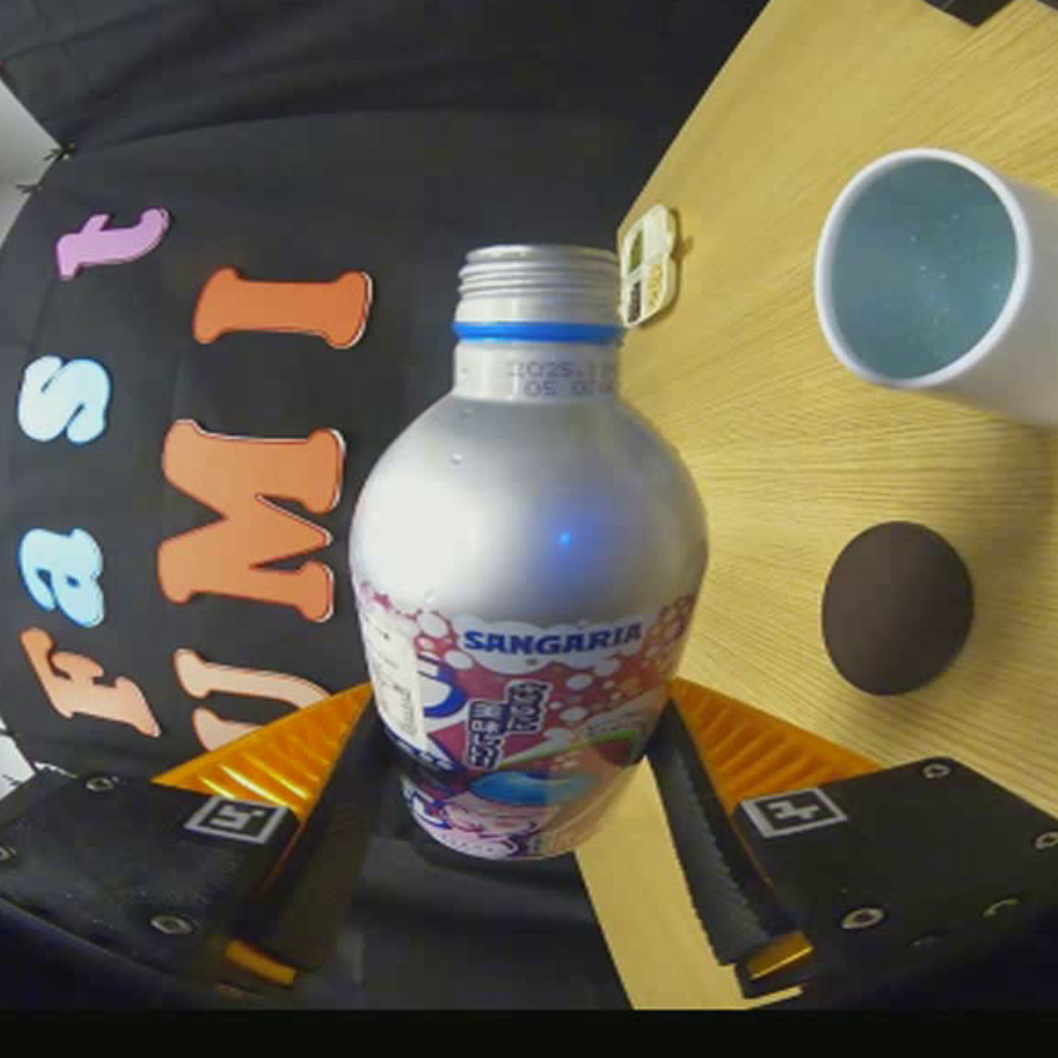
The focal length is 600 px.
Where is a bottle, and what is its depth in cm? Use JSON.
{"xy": [527, 550], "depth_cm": 8.0}
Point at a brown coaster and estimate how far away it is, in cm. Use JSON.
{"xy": [898, 601], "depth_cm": 15.5}
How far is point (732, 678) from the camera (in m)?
0.260
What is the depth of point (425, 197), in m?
0.695
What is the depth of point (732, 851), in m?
0.064
